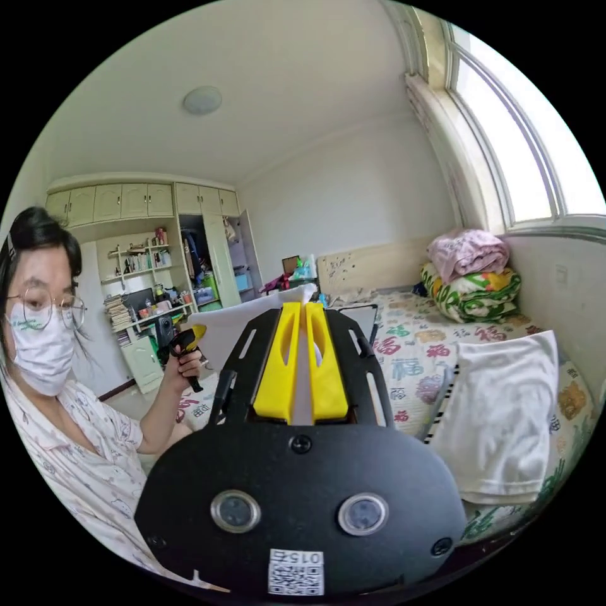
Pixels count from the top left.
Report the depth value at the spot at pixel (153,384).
About 2.42 m
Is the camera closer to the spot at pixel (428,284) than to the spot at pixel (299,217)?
Yes
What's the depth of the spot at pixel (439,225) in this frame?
About 2.35 m
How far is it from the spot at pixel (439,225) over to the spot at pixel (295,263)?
About 2.83 m
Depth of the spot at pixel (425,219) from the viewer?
About 2.44 m
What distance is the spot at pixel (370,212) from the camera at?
About 2.79 m
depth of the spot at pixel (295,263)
About 3.58 m
